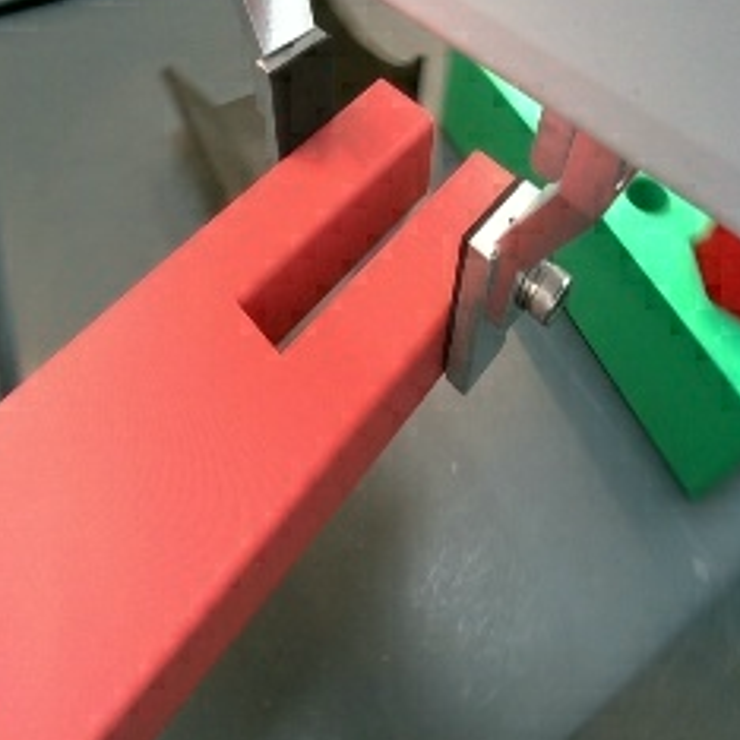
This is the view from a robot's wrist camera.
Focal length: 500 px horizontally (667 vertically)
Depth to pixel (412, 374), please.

Approximately 127 millimeters.

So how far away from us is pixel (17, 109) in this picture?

Approximately 325 millimeters.

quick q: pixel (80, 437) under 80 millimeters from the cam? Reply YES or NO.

NO.

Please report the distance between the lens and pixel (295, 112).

Approximately 149 millimeters.

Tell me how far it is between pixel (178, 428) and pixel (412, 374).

Approximately 58 millimeters.

